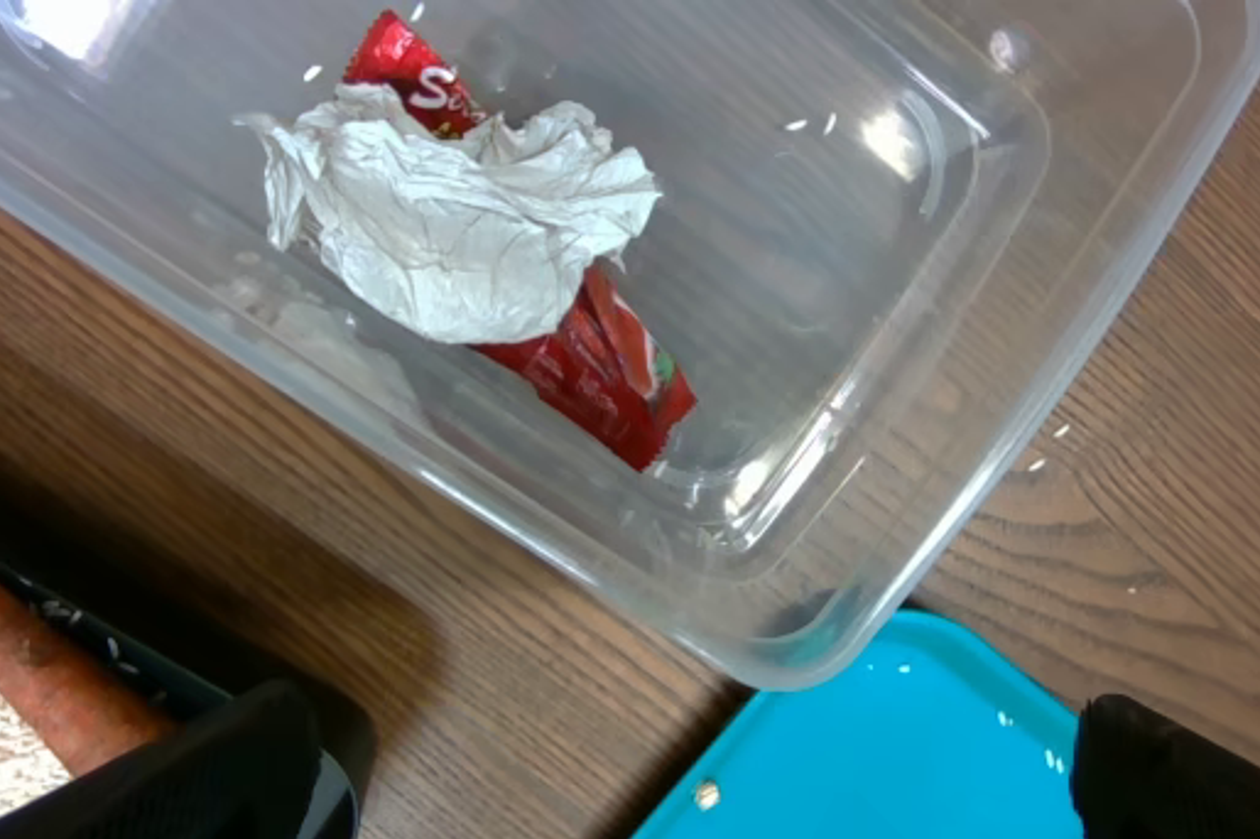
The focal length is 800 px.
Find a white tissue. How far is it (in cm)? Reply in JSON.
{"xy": [469, 222], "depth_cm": 19.9}
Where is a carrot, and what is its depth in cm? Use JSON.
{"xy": [94, 722], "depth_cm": 22.6}
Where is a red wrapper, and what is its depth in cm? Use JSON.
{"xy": [594, 366], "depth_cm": 22.7}
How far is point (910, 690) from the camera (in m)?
0.275
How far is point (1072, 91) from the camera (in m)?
0.266
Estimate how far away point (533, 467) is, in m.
0.255
